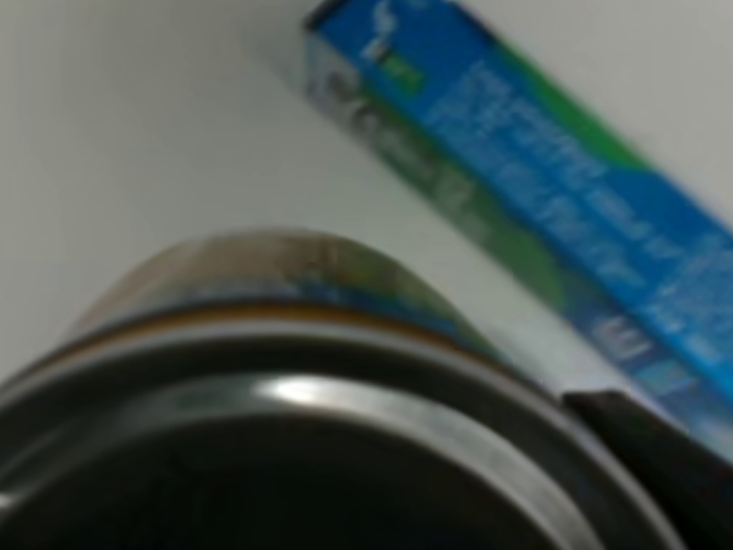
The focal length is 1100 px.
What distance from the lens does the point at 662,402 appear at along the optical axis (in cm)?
35.1

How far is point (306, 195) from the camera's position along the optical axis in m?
0.39

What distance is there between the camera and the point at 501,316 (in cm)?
37.9

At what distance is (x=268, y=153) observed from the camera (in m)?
0.40

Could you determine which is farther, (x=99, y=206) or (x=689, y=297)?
(x=99, y=206)

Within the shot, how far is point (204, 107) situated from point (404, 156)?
8.6 centimetres

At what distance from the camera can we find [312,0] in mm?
413

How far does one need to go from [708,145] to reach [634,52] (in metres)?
0.04

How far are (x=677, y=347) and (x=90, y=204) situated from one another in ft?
0.68

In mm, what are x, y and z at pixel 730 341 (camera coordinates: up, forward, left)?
(-18, 311, -100)

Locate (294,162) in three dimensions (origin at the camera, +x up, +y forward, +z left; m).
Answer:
(0.041, 0.396, 0.026)

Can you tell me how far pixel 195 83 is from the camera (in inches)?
15.88

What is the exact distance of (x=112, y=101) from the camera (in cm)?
40.0

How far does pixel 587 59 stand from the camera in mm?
410

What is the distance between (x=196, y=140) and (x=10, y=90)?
7.1 centimetres

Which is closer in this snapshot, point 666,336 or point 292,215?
point 666,336

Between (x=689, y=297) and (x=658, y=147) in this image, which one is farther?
(x=658, y=147)

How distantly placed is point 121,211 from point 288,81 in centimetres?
7.7

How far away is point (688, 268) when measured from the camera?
0.32 m

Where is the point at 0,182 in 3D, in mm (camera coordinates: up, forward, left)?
(33, 391, 130)

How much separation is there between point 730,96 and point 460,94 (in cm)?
13.3
